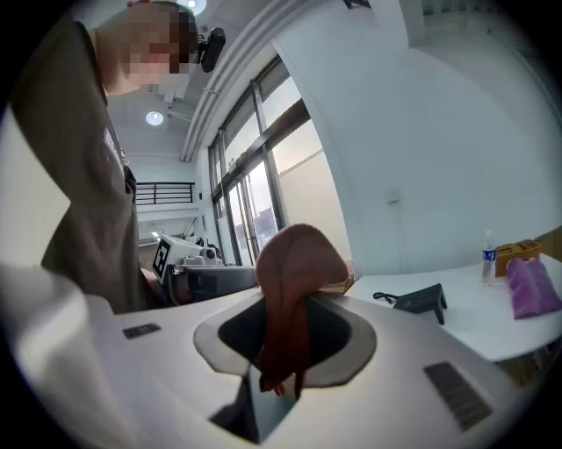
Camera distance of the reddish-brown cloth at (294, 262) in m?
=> 0.09
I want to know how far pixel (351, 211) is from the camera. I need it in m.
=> 0.89
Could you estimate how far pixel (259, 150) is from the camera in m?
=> 1.97
